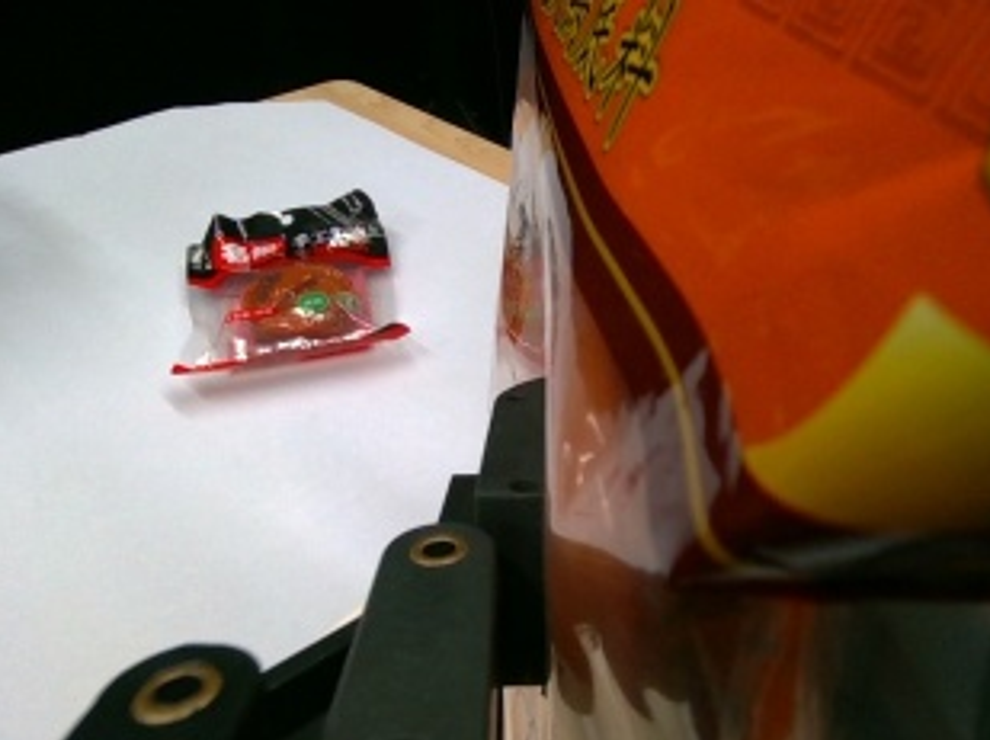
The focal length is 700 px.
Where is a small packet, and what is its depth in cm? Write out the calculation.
Pixel: (289, 283)
Edge pixels: (192, 299), (384, 267)
Span in the image = √((384 − 192)² + (299 − 267)²) = 195 px
Actual span ≈ 11.3 cm
Depth = focal length × actual span ÷ span in the image = 700 × 11.3 ÷ 195 = 40.6 cm
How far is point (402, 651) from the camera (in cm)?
6.2
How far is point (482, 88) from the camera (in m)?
1.554
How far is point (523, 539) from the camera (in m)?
0.085
